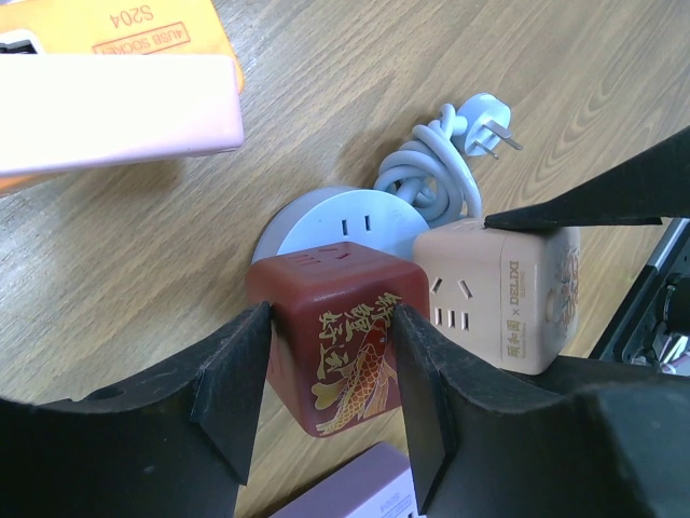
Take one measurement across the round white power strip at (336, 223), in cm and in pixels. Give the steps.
Actual size ≈ 8.1 cm
Edge pixels: (268, 224), (425, 222)
Apparent size = √((425 - 268)² + (224 - 222)²) = 157 px
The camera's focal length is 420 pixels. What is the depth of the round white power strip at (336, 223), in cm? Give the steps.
Distance = focal length × actual size / apparent size = 420 × 8.1 / 157 = 21.7 cm
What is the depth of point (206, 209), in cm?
19.8
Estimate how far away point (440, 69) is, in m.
0.260
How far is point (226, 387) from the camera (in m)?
0.095
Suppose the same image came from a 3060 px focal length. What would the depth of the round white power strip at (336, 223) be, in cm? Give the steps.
Distance = focal length × actual size / apparent size = 3060 × 8.1 / 157 = 157.9 cm
